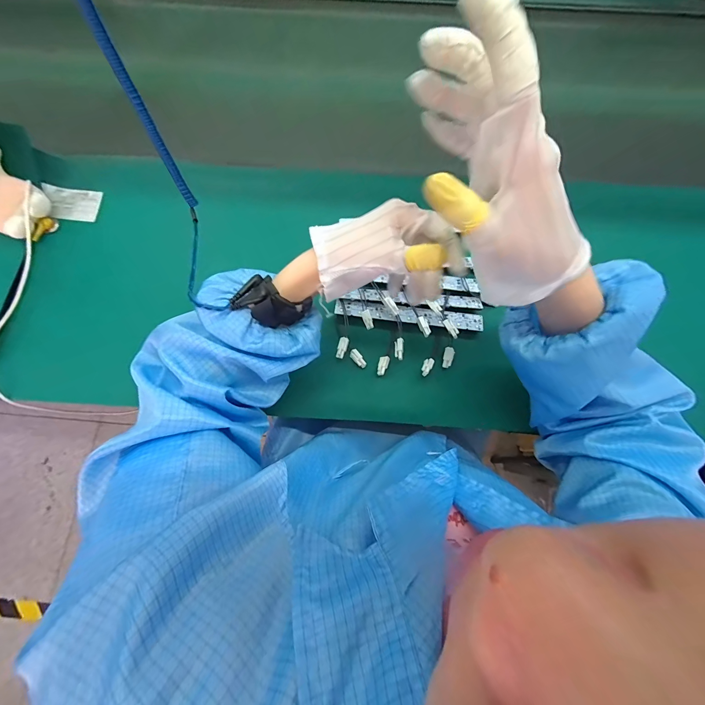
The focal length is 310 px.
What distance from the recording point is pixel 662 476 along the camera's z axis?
25.9cm

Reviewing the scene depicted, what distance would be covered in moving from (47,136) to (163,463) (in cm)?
93.4

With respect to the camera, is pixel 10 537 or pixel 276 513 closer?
pixel 276 513

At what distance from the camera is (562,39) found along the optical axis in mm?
563

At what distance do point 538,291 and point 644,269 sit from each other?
10.0cm

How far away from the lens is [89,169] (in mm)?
464

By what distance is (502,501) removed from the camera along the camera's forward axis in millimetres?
258

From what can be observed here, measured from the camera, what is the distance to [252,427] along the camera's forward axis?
313 millimetres

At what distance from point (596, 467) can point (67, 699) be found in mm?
388

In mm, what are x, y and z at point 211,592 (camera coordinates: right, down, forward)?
(-77, 130, 168)

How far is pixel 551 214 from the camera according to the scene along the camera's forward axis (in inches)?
7.02

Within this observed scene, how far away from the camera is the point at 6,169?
41.6 centimetres

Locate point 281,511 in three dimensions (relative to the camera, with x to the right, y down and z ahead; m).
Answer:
(-0.055, 0.122, 0.238)

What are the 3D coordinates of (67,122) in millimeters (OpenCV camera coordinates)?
(-657, -530, 715)

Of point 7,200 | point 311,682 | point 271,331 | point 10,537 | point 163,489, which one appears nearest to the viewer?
point 311,682

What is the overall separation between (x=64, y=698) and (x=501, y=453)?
115.8cm

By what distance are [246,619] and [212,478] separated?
10.1cm

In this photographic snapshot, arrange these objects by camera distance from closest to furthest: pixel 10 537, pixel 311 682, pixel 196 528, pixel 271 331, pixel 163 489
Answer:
1. pixel 311 682
2. pixel 196 528
3. pixel 163 489
4. pixel 271 331
5. pixel 10 537

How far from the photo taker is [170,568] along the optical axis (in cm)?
16.1

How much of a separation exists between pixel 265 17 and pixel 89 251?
0.519 metres

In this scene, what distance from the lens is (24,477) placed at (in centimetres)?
112.3

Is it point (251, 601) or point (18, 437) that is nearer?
point (251, 601)

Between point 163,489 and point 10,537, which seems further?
point 10,537
